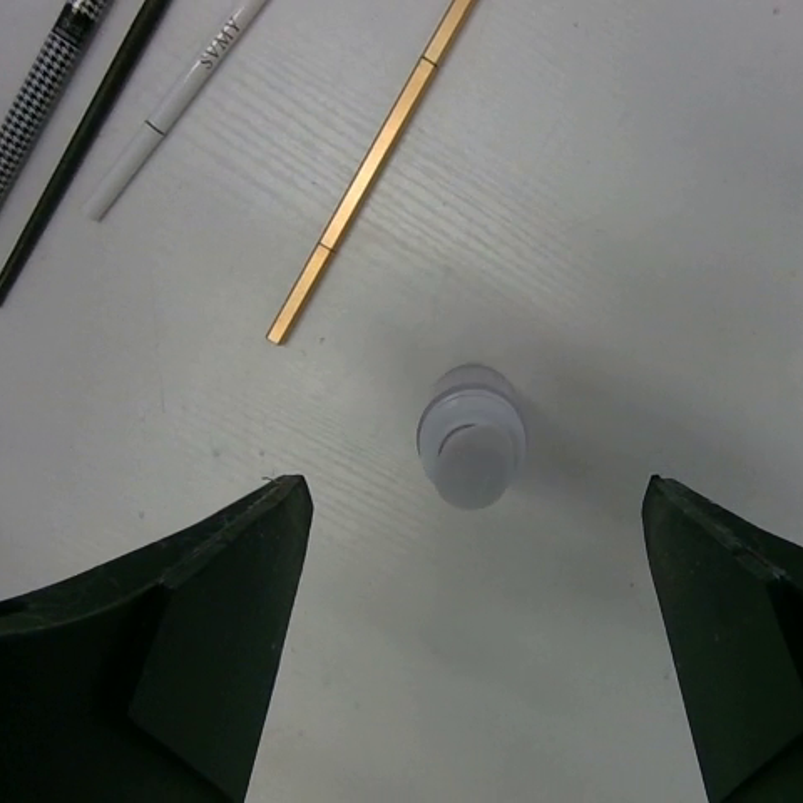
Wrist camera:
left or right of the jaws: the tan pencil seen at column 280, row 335 left
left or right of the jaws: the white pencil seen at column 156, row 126 left
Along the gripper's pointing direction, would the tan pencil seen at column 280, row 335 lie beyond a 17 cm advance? no
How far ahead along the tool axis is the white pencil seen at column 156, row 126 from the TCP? 139 mm
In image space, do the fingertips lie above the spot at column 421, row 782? yes
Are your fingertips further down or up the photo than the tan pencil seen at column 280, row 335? down
